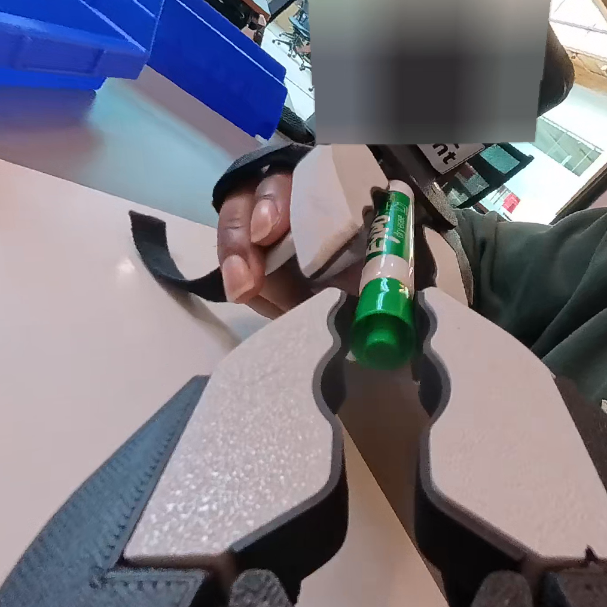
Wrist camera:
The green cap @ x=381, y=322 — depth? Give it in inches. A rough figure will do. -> Approx. 5 inches.
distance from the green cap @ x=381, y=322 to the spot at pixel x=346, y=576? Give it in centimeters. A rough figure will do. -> Approx. 14 centimeters.
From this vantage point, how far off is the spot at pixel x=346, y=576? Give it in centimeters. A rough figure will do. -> Approx. 20 centimeters.
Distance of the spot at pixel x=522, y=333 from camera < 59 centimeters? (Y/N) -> Y.
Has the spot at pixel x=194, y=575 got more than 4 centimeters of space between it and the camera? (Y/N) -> Y.
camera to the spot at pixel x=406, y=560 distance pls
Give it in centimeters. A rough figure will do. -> Approx. 23 centimeters.
